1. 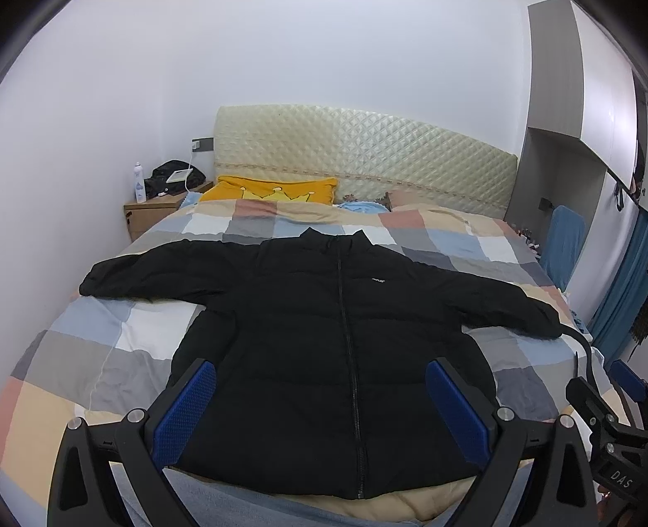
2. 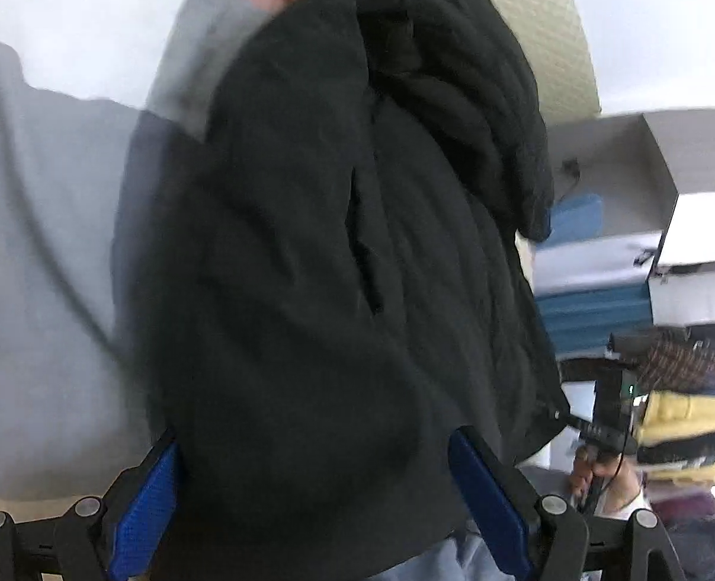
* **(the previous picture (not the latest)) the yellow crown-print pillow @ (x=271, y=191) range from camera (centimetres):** 113.7
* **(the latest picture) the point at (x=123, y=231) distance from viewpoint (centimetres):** 10.2
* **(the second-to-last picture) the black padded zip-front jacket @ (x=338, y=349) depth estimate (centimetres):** 41.4
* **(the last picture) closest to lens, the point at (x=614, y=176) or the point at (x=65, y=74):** point at (x=65, y=74)
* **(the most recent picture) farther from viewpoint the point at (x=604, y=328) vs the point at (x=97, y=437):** point at (x=604, y=328)
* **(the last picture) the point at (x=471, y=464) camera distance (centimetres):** 9.2
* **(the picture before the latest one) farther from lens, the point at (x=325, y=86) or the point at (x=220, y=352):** point at (x=325, y=86)
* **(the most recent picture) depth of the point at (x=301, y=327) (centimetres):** 10.3
